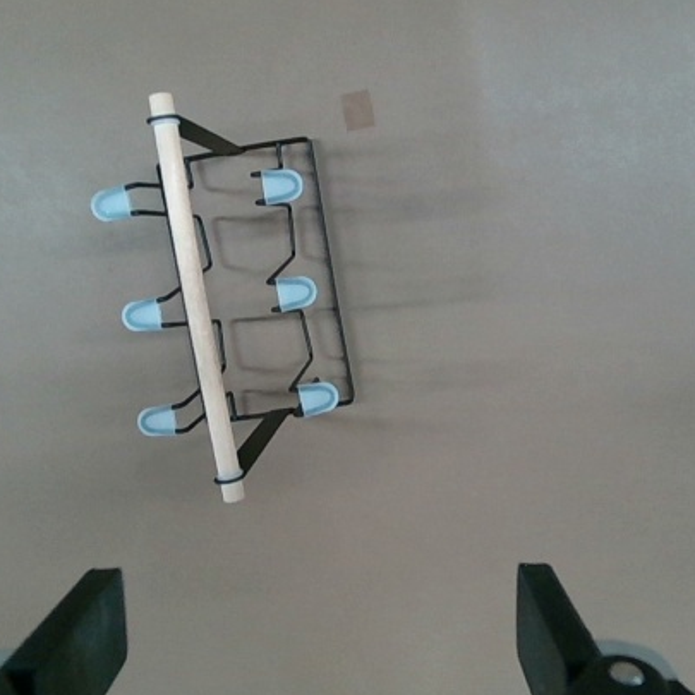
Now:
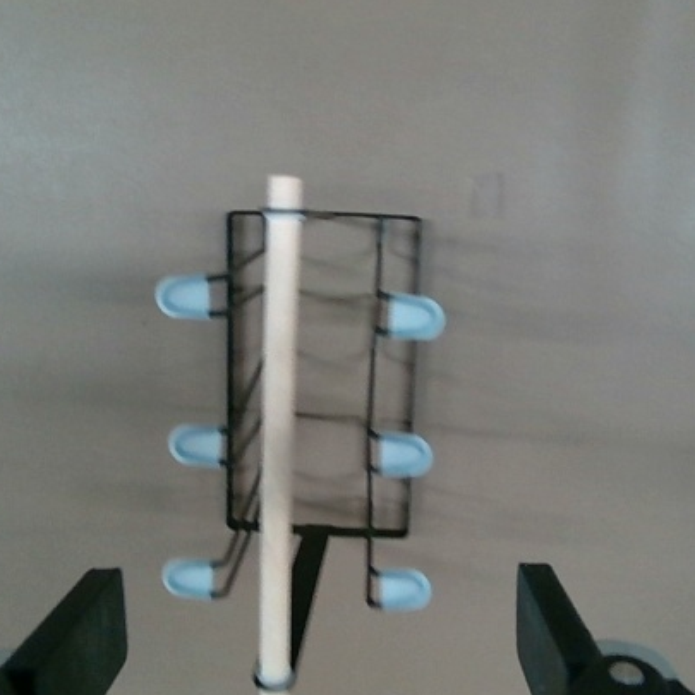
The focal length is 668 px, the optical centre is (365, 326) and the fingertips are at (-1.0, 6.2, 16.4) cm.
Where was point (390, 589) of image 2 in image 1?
[309, 400]
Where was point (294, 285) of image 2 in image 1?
[181, 172]
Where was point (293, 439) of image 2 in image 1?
[205, 288]
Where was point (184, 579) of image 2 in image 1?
[154, 422]
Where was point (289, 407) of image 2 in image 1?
[195, 263]
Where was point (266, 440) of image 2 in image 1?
[185, 291]
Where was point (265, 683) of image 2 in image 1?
[222, 480]
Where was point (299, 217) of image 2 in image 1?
[173, 120]
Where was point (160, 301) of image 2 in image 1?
[95, 211]
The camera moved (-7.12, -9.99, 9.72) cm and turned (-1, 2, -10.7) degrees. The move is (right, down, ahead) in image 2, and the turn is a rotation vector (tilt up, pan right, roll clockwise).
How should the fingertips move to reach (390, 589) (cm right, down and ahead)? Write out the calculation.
In image 1: (309, 400)
Lens distortion: small
Without the rotation = (309, 400) rotated by (1, -2, 10.7) degrees = (274, 375)
Shift in y = 375 - 589 = -214 px
Pixels from centre = 375 - 326 = 49 px
Depth = (focal length × move down - pixels from centre × move ahead) / shift = (668 × (-9.99) - 49 × 9.72) / (-214) = (-6673.32 - 476.28) / (-214) = -7149.6 / (-214) = 33.4 cm
Right of the camera = (x - centre x) × depth / focal length = (390 - 365) × 33.4 / 668 = 1.2 cm
Down from the camera = (y - centre y) × depth / focal length = (589 - 326) × 33.4 / 668 = 13.1 cm
From the fingertips = (right, down, depth) - fingertips = (1.2, 13.1, 33.4) - (-1.0, 6.2, 16.4) = (2.2, 6.9, 17.0) cm
Between the fingers? no
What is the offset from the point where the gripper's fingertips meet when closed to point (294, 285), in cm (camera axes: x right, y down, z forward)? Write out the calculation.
In image 1: (181, 172)
Lens distortion: small
Without the rotation = (181, 172) rotated by (1, -2, 10.7) degrees = (188, 124)
Shift in y = 124 - 285 = -161 px
Pixels from centre = 124 - 326 = -202 px
Depth = (focal length × move down - pixels from centre × move ahead) / shift = (668 × (-9.99) - (-202) × 9.72) / (-161) = (-6673.32 - (-1963.44)) / (-161) = -4709.88 / (-161) = 29.3 cm
Right of the camera = (x - centre x) × depth / focal length = (294 - 365) × 29.3 / 668 = -3.1 cm
Down from the camera = (y - centre y) × depth / focal length = (285 - 326) × 29.3 / 668 = -1.8 cm
From the fingertips = (right, down, depth) - fingertips = (-3.1, -1.8, 29.3) - (-1.0, 6.2, 16.4) = (-2.1, -8.0, 12.9) cm
Between the fingers? no
